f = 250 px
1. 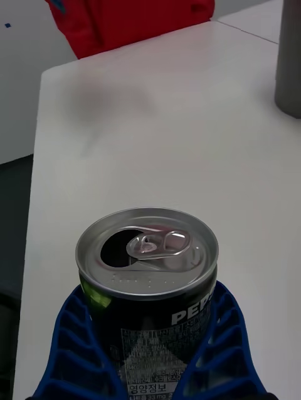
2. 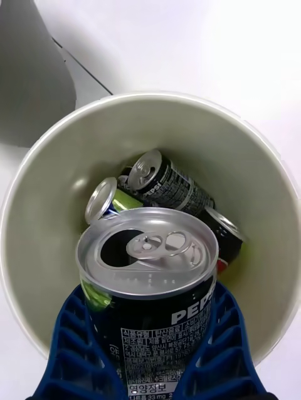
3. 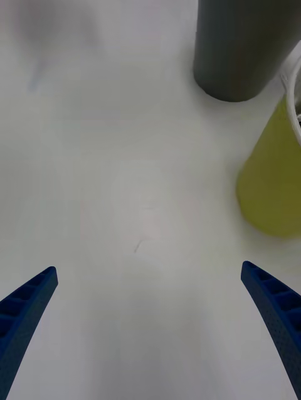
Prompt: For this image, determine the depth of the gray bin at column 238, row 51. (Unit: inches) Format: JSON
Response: {"answer_in": 14.8}

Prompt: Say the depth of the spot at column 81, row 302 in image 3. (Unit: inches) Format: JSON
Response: {"answer_in": 14.7}

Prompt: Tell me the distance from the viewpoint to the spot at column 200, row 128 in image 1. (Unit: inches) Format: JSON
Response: {"answer_in": 15.9}

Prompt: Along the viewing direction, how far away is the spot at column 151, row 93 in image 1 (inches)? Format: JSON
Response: {"answer_in": 20.6}

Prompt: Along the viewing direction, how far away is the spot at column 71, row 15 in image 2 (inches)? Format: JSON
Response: {"answer_in": 15.6}

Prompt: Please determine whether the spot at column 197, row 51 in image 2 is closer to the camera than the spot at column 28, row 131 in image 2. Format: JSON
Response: {"answer": false}

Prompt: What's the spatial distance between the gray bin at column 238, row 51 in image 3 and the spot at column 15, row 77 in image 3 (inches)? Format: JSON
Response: {"answer_in": 16.9}

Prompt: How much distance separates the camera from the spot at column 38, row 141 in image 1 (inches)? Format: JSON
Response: {"answer_in": 18.5}

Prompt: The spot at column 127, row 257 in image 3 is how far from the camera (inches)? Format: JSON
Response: {"answer_in": 15.5}

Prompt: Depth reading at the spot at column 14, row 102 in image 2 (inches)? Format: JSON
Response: {"answer_in": 9.6}

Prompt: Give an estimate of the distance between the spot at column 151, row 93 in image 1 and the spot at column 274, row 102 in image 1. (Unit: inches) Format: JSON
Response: {"answer_in": 9.5}

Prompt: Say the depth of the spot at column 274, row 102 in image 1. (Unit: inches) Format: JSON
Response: {"answer_in": 16.6}

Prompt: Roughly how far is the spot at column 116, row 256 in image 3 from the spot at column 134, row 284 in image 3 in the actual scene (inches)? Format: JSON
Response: {"answer_in": 2.0}

